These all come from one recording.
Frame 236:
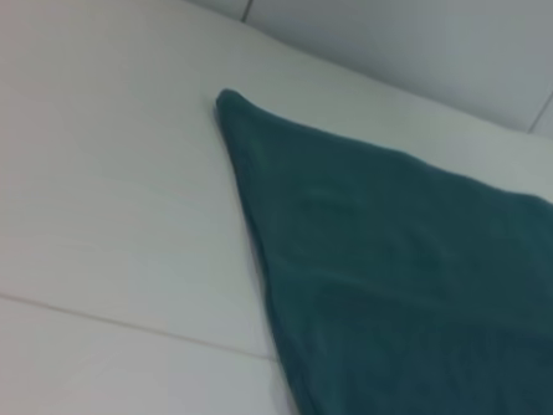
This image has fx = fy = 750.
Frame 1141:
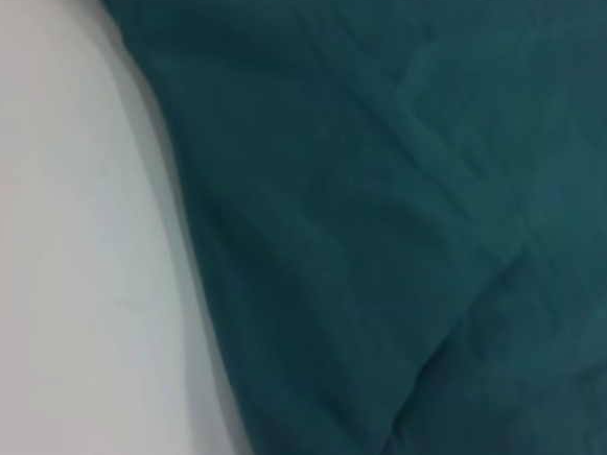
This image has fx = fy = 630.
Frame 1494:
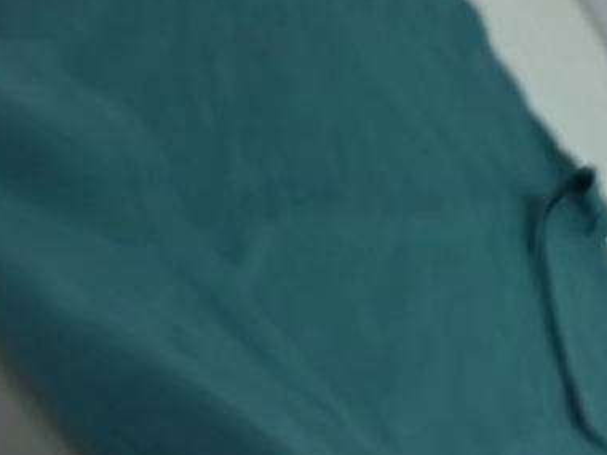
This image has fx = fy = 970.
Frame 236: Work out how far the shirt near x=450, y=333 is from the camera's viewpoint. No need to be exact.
approx. 429 mm

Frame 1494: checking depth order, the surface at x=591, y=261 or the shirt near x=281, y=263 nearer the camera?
the shirt near x=281, y=263

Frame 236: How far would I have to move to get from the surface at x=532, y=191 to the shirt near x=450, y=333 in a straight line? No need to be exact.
approx. 362 mm

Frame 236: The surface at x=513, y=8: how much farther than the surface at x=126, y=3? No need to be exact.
approx. 144 mm

